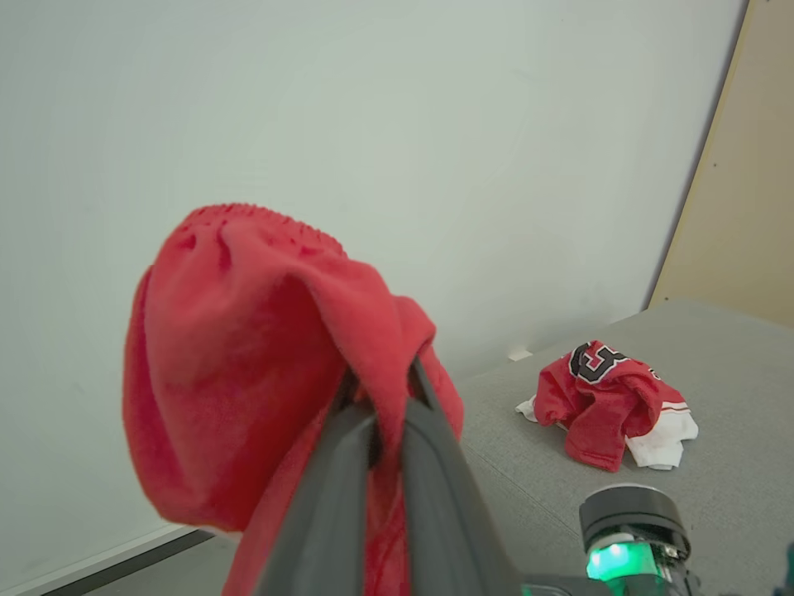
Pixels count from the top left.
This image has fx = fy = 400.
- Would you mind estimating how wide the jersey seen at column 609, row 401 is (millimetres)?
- The jersey seen at column 609, row 401: about 195 mm.
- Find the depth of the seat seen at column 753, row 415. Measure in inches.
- It's about 22.9 in away.
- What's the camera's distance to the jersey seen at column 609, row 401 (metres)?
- Roughly 0.474 m.
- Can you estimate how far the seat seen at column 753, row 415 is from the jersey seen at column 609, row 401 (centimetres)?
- 31.4 cm
